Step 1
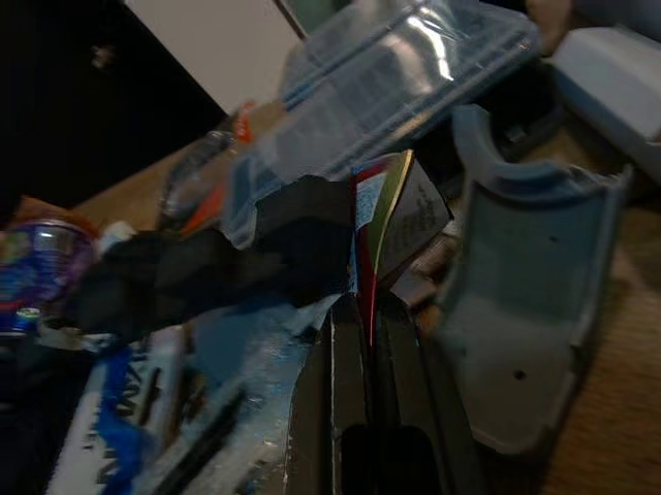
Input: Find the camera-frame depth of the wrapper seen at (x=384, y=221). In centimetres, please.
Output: 10.9 centimetres
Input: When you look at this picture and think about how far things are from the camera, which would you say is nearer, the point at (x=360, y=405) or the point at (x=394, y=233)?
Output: the point at (x=360, y=405)
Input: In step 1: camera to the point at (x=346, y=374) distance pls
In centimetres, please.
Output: 7.3 centimetres
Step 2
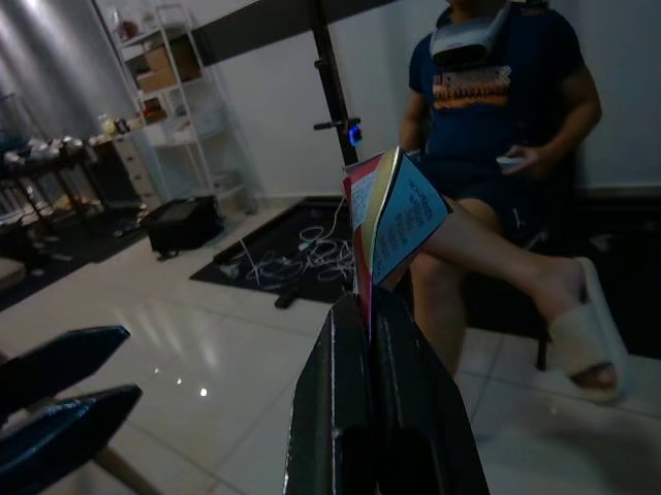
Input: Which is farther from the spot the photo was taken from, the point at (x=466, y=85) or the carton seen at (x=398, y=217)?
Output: the point at (x=466, y=85)
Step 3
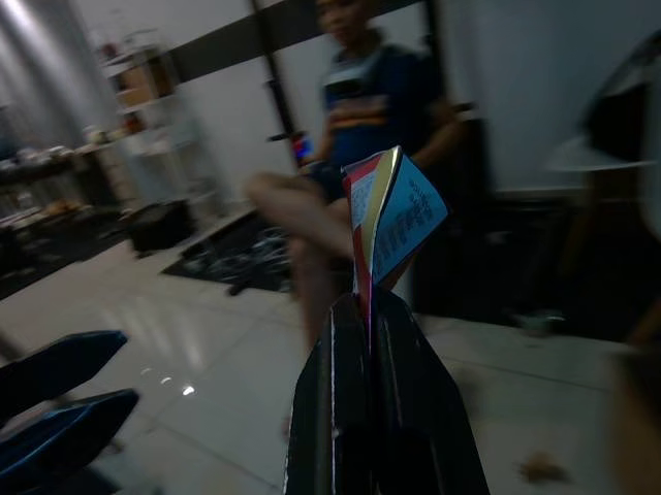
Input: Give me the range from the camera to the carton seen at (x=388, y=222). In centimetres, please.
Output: 11.6 centimetres
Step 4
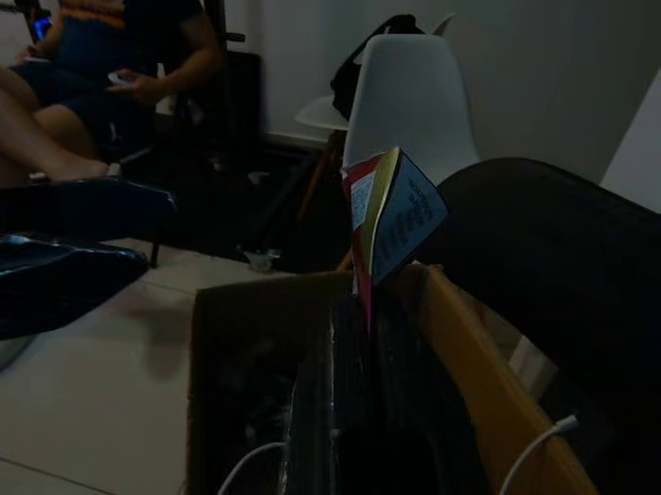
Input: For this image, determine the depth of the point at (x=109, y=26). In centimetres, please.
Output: 112.9 centimetres
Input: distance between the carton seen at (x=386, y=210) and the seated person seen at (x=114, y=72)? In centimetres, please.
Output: 126.3 centimetres
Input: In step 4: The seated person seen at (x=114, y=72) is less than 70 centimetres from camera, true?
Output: no
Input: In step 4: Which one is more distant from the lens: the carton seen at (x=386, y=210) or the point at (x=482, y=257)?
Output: the point at (x=482, y=257)
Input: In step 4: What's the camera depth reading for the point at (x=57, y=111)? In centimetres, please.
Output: 101.0 centimetres
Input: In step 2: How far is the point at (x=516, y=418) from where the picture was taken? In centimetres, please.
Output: 98.8 centimetres
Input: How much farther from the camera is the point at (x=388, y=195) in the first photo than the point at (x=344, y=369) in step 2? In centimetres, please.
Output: 4.0 centimetres
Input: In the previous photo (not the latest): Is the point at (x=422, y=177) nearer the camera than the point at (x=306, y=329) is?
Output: yes
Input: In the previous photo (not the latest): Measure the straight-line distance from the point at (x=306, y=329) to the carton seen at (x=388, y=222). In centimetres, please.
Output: 108.0 centimetres
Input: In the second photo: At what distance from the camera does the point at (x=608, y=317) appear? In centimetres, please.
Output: 67.0 centimetres
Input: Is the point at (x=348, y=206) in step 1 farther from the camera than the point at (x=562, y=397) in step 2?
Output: no
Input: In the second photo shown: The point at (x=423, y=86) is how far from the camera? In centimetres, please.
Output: 116.5 centimetres
